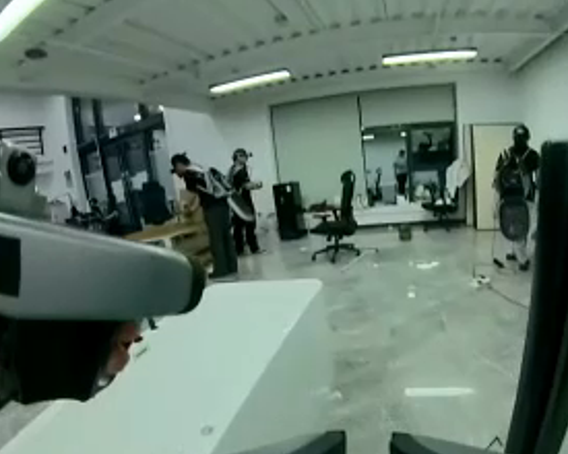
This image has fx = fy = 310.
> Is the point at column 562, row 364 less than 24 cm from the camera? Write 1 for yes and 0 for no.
1
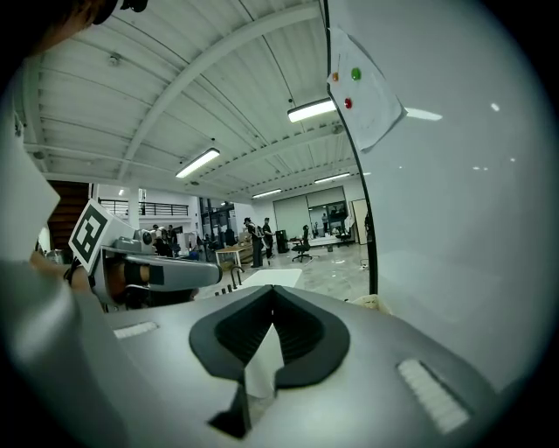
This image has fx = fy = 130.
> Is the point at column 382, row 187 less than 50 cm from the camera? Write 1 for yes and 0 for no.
1
